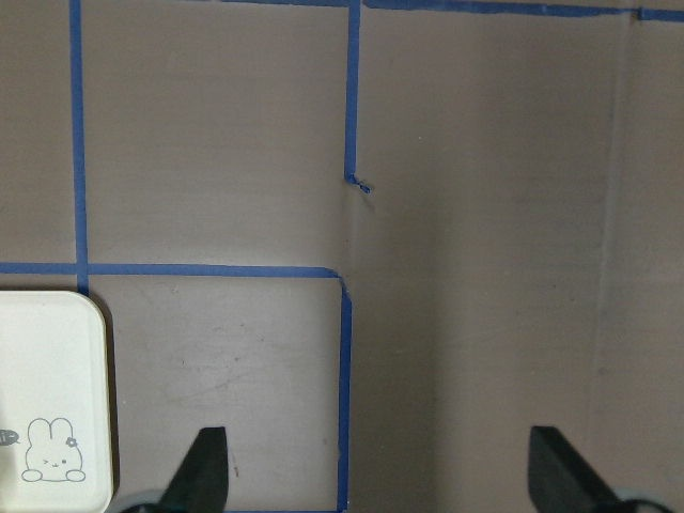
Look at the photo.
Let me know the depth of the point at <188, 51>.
43.1 cm

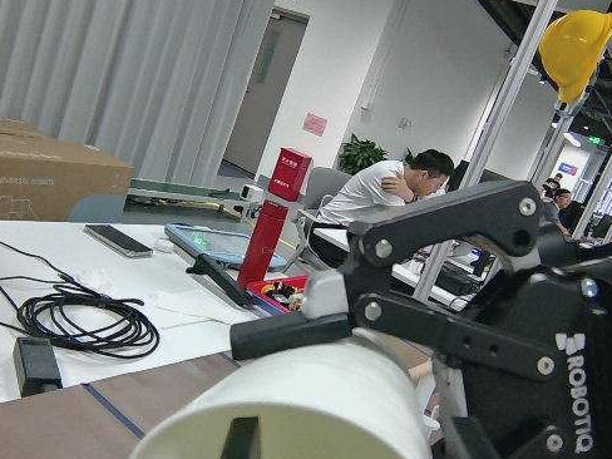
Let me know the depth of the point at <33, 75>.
349.9 cm

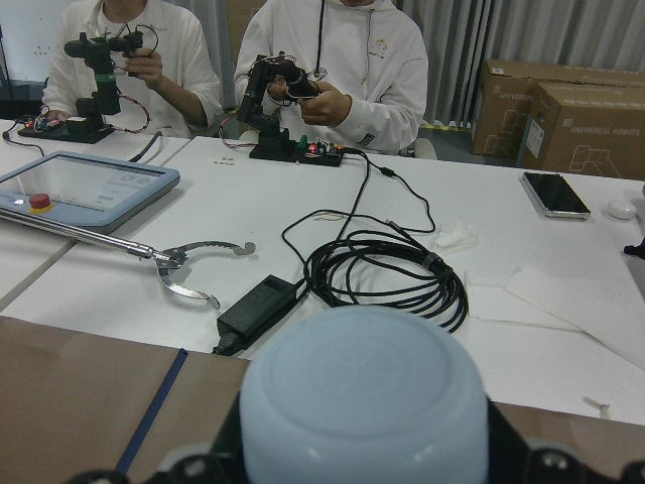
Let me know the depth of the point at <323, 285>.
64.9 cm

